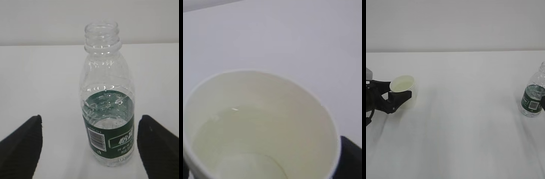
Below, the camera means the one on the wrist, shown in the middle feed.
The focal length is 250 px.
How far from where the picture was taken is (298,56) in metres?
0.336

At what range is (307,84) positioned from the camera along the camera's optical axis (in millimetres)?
290

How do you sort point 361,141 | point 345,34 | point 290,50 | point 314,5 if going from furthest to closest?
point 314,5 → point 345,34 → point 290,50 → point 361,141

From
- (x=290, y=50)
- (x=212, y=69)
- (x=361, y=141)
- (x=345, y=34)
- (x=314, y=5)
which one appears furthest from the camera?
(x=314, y=5)

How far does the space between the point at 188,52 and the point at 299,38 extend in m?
0.164

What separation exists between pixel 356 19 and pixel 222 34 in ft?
0.827

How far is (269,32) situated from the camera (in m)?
0.382

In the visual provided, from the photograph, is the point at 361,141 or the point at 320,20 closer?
the point at 361,141

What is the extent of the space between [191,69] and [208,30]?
0.099m

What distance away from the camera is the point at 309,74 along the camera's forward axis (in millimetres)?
306

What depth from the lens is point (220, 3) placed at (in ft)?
1.480

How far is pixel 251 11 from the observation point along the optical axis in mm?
433

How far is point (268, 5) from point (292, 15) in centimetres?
5.5

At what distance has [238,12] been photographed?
1.383 feet

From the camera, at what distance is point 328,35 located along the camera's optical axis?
1.308 feet

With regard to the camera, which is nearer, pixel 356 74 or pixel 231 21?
pixel 356 74

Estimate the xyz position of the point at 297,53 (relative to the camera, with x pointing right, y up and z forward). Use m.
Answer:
(0.033, 0.049, 0.342)

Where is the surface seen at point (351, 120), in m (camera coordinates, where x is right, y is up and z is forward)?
(0.078, -0.030, 0.254)

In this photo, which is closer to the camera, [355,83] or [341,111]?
[341,111]

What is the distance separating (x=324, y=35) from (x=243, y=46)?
0.136 meters

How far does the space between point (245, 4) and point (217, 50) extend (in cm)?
17.3

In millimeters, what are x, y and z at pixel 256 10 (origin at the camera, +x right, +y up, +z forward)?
(-27, 138, 440)

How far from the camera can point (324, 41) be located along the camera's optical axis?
0.382 meters
